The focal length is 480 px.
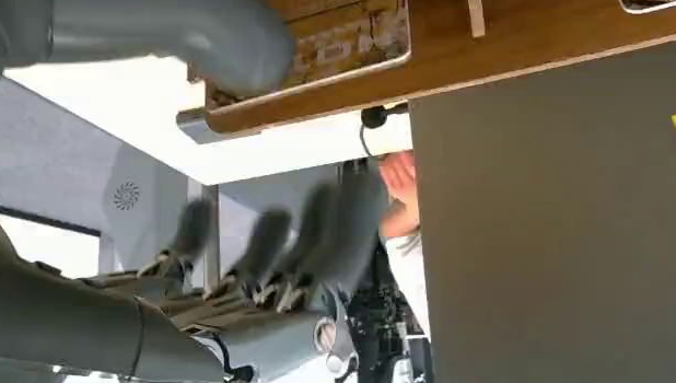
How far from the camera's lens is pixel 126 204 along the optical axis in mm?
1464

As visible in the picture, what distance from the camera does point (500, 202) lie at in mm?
277

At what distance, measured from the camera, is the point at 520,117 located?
29.9 cm

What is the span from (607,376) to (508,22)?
6.81 inches

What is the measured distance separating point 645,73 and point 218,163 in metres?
0.43

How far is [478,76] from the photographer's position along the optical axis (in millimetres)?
143

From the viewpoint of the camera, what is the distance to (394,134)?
1.643 ft

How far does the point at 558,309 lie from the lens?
244 millimetres

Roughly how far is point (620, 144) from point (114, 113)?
1.308 feet

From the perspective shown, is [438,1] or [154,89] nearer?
[438,1]

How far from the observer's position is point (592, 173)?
0.27 m

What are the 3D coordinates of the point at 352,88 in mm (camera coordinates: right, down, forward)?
(4, -33, 153)

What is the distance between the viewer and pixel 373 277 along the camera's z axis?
2144 millimetres

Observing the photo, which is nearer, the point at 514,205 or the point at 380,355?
the point at 514,205

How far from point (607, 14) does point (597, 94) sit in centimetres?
17.5

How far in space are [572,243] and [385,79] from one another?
6.42 inches

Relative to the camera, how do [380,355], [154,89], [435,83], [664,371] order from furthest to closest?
[380,355] > [154,89] > [664,371] > [435,83]

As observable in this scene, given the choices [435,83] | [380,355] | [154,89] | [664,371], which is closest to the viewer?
[435,83]

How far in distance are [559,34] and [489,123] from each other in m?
0.17

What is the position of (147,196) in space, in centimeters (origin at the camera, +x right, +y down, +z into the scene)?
(-60.6, 1.5, 144.8)

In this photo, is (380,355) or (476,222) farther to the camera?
(380,355)

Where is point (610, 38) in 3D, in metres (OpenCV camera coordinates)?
(0.073, -0.041, 0.135)

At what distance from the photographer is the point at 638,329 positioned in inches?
9.16
